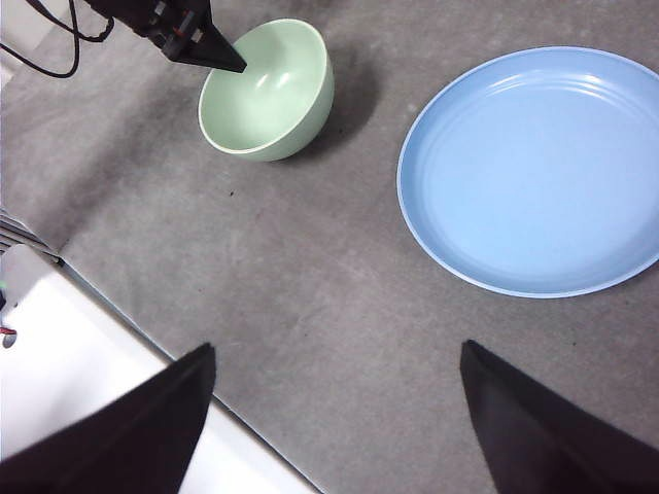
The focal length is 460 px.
Operator: the bowl at (269, 86) or the spot at (464, 252) nearer to camera
Robot: I'd say the spot at (464, 252).
Operator: For the white floor at (94, 391) and the plate at (535, 170), whose distance to the camera is larger?
Robot: Probably the white floor.
Operator: Which of these two is further from the camera: the spot at (500, 416), the spot at (464, 314)?
Robot: The spot at (464, 314), by depth.
Operator: Straight-line distance, the plate at (535, 170) to the bowl at (269, 86)? [centimetres]
Robot: Around 26.6 cm.
Operator: Quick one: how much further out is the spot at (490, 50) than the spot at (546, 465)? [centimetres]
Robot: Roughly 32.6 cm.
Operator: How far from the camera would you say the spot at (59, 119) is? [centimetres]
Robot: I'd say 60.4 cm.
